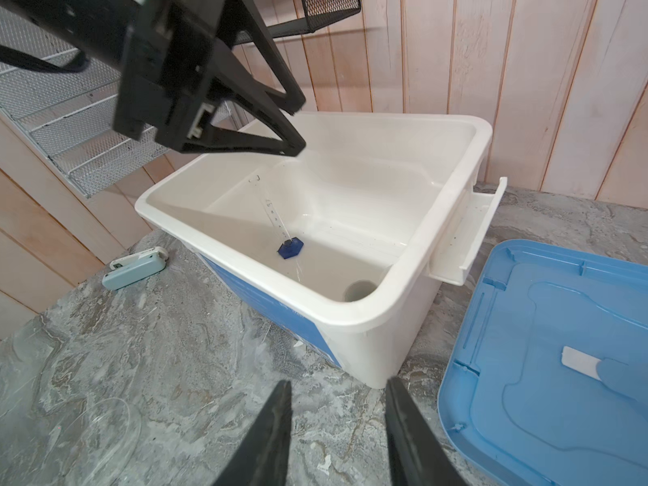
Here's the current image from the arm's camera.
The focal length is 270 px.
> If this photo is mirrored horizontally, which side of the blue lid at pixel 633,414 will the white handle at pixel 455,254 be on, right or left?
right
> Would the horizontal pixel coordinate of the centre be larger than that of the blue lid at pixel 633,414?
no
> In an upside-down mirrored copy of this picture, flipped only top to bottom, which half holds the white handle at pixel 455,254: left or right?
right
